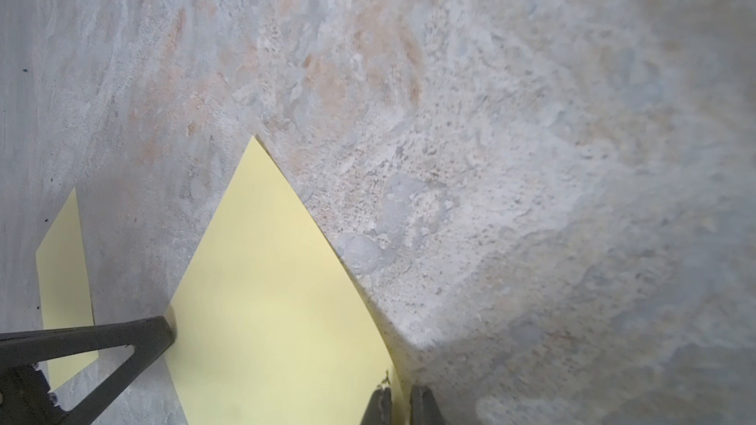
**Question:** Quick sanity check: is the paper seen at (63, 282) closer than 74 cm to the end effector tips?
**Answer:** Yep

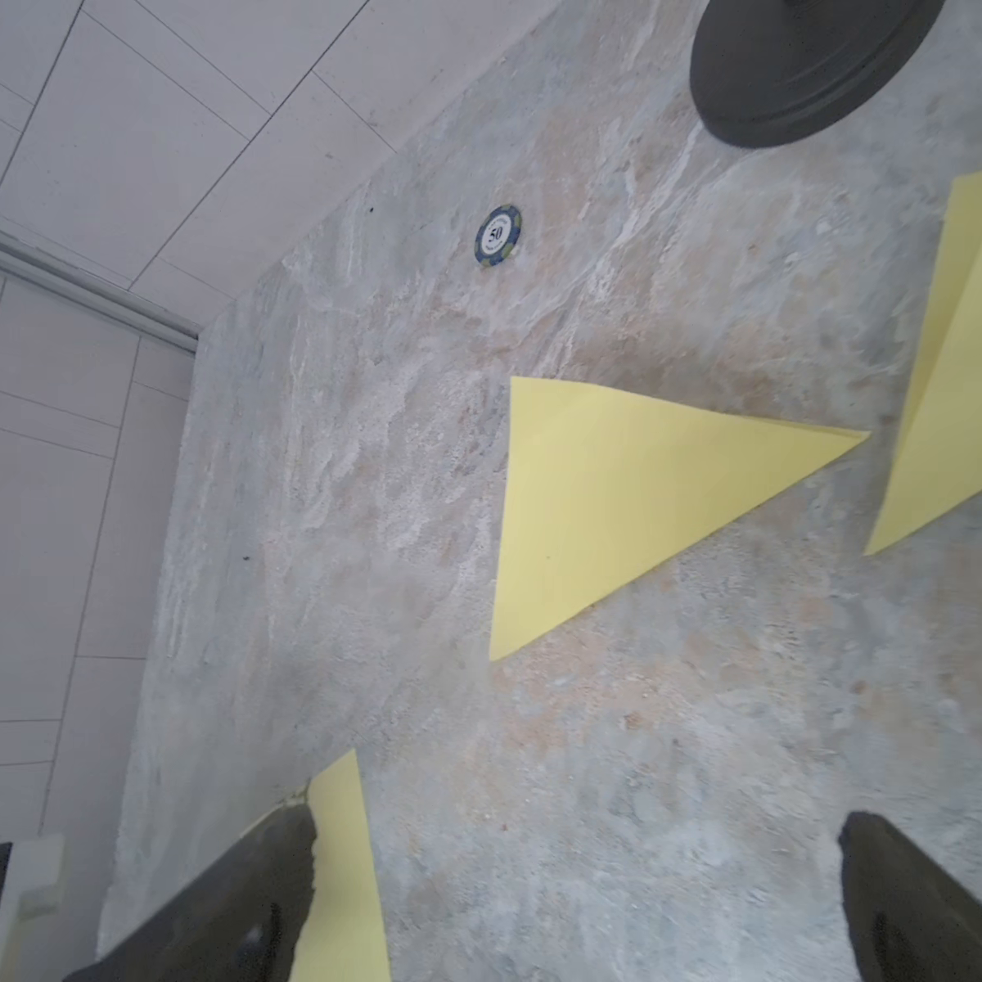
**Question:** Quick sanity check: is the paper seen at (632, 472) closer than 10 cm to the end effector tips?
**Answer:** Nope

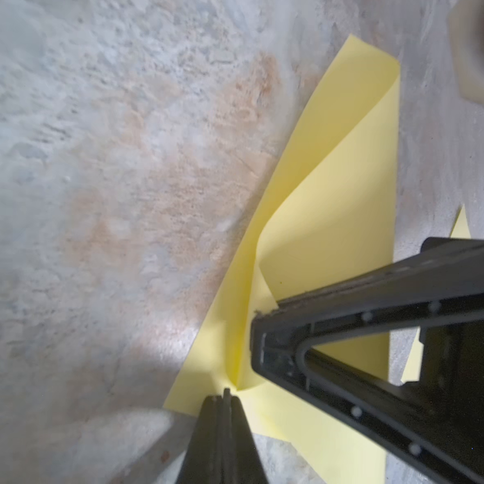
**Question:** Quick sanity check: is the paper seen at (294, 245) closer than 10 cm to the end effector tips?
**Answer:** Yep

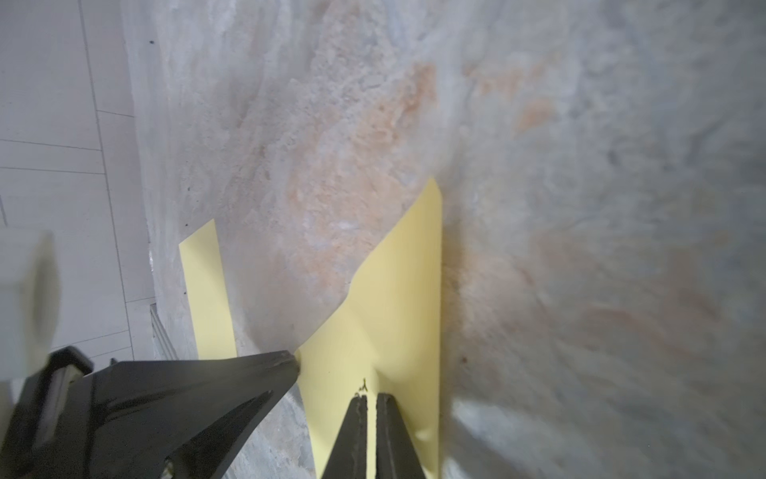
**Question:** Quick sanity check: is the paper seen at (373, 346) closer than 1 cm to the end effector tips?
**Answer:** Nope

